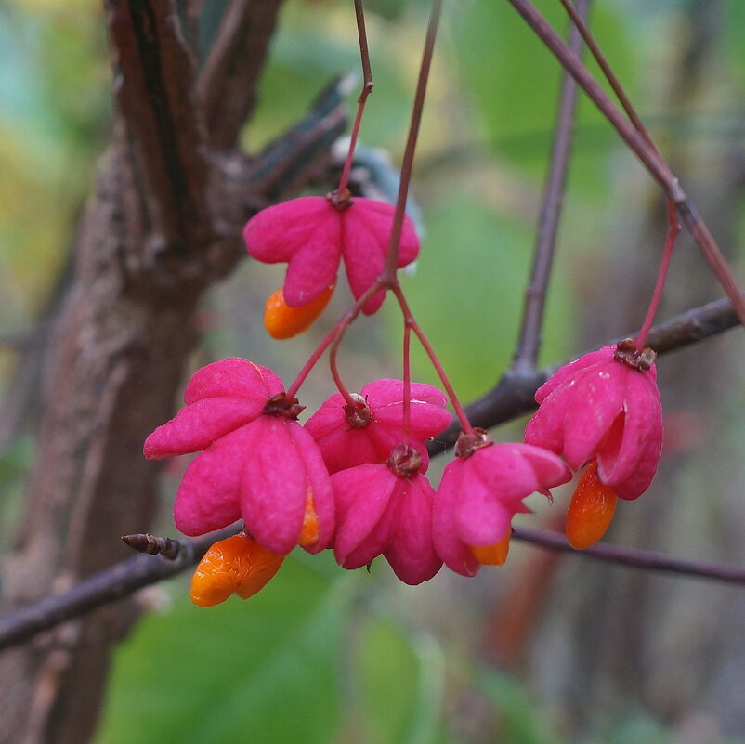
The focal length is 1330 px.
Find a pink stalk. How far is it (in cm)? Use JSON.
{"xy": [660, 275], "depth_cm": 10.3}
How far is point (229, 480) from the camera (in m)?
0.101
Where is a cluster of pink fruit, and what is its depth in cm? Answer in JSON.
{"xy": [386, 433], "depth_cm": 11.0}
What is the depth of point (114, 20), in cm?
11.5
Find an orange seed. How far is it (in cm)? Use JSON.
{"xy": [232, 570], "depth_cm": 10.3}
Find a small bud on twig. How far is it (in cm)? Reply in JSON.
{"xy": [153, 544], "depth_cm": 9.9}
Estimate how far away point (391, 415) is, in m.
0.111
